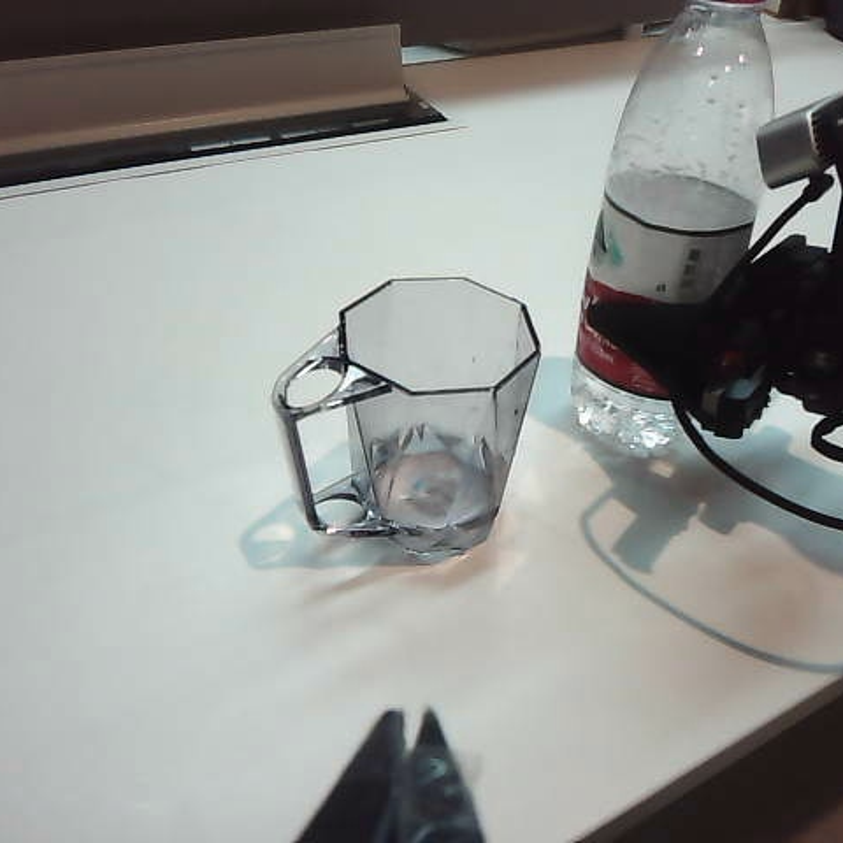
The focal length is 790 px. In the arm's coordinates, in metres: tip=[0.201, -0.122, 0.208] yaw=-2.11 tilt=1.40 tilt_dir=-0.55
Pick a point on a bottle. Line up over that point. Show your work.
Bottle: pixel (685, 185)
Spot straight below the gripper: below the image
Gap right in the image ≈ 0.086 m
Gap up in the image ≈ 0.254 m
Image right, in the arm's axes = (cos(yaw), sin(yaw)) = (cos(-2.11), sin(-2.11)) = (-0.513, -0.858)
Image up, in the arm's axes = (-sin(yaw), cos(yaw)) = (0.858, -0.513)
Move = gap right · image right + gap up · image up = 0.086 · (-0.513, -0.858) + 0.254 · (0.858, -0.513) = (0.174, -0.204) m
New position = tip + move = (0.201, -0.122) + (0.174, -0.204) = (0.375, -0.326) m
Length of the move = √(0.174² + (-0.204)²) = 0.268 m
Lined up before moving (within 0.02 m)? 0.268 ≥ 0.02, so no
